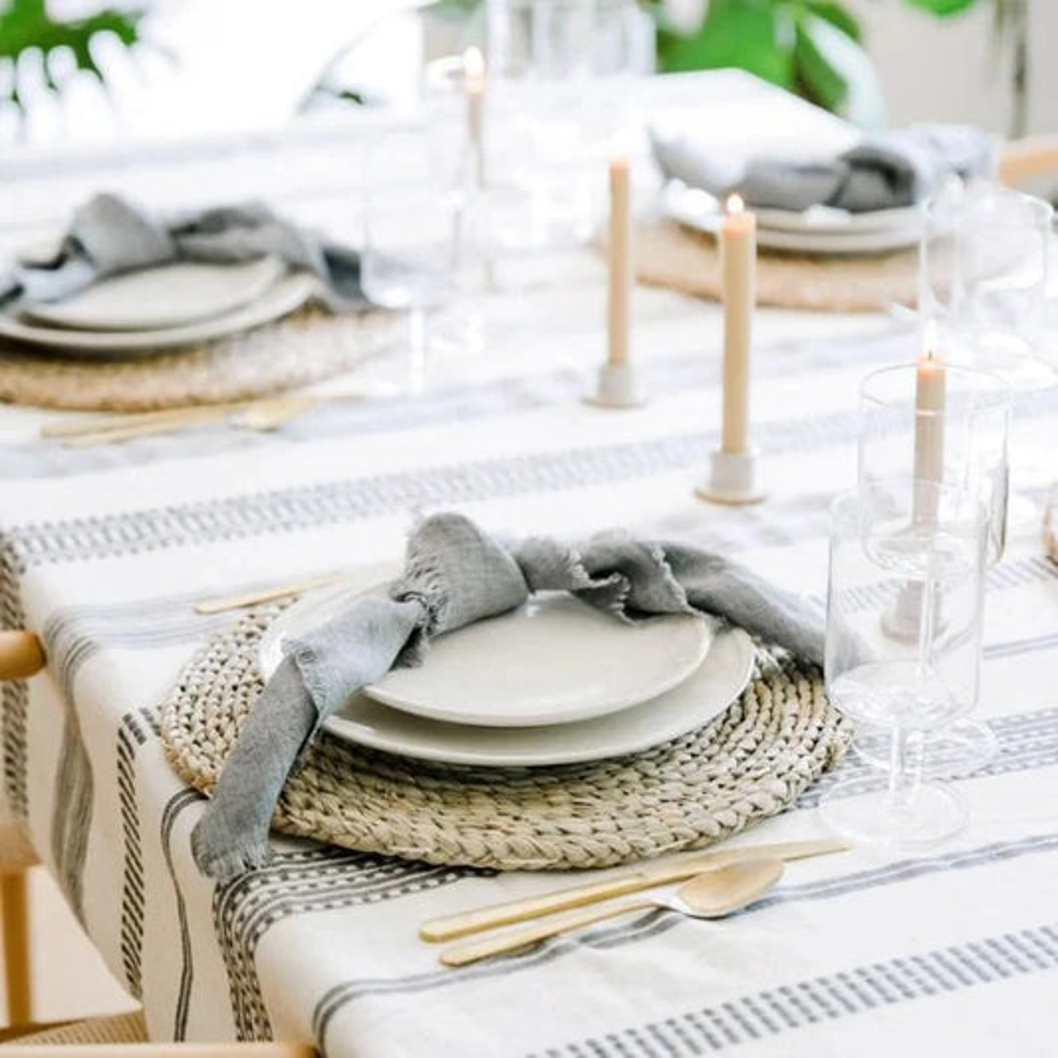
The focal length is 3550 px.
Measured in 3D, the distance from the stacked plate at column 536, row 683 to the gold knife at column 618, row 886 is 0.18 m.
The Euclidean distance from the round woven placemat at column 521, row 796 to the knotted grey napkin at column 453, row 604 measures 0.14 m.
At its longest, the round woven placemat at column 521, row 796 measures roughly 0.36 m.
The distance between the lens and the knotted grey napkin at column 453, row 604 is 1.99 m.
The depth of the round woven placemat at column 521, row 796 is 1.89 m.
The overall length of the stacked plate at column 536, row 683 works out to 0.27 m.
